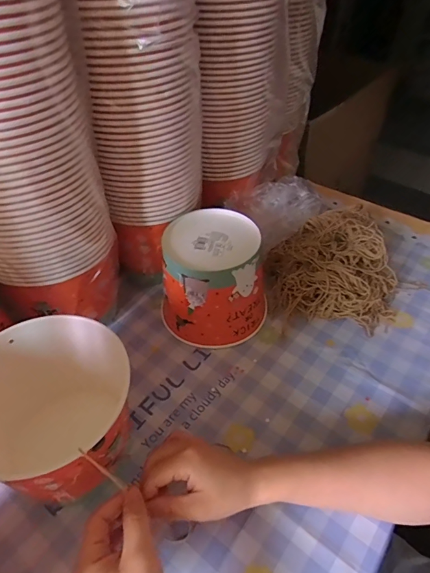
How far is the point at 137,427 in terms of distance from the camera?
470 millimetres

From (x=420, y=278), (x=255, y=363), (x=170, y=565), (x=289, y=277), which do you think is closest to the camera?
(x=170, y=565)

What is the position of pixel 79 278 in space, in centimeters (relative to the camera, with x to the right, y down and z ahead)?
(-16.8, -1.0, 47.5)

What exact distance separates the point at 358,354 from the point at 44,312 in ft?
1.406

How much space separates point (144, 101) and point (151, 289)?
29.5 cm

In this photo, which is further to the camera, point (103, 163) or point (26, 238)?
point (103, 163)

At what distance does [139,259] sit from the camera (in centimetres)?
58.2

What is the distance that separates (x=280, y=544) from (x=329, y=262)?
1.201 feet

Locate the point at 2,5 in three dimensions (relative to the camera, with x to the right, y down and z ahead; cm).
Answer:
(-15.3, -20.3, 27.4)

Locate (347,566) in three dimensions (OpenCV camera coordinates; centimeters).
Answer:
(12.5, 26.4, 36.9)

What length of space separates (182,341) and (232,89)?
0.359 meters

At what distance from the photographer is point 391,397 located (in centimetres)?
49.4

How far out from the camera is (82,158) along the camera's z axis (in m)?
0.395

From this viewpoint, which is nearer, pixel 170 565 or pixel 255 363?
pixel 170 565

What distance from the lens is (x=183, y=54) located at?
40.8cm

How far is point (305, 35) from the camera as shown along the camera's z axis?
0.627 metres

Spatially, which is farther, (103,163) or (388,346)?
(388,346)

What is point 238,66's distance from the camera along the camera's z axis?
0.508 meters

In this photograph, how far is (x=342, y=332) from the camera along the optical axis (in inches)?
22.29

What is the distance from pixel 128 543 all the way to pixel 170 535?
0.109 metres

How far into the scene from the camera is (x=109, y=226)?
0.482 metres

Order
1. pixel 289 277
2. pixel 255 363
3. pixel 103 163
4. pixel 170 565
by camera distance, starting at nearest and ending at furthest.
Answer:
pixel 170 565 < pixel 103 163 < pixel 255 363 < pixel 289 277

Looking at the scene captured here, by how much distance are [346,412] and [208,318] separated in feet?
0.678
